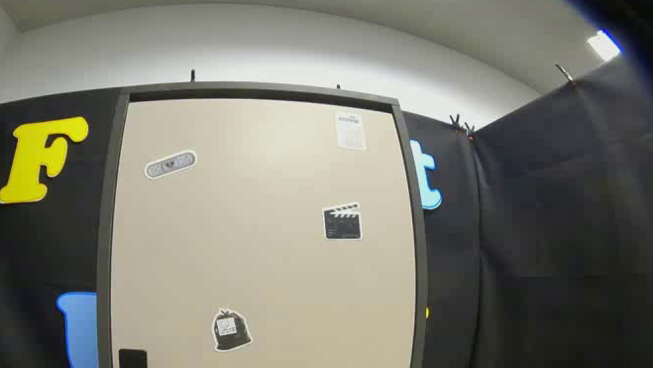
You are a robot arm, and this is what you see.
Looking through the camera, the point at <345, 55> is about 1269 millimetres away.
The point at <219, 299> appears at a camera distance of 290 millimetres.
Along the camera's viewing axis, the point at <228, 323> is 282 millimetres out.
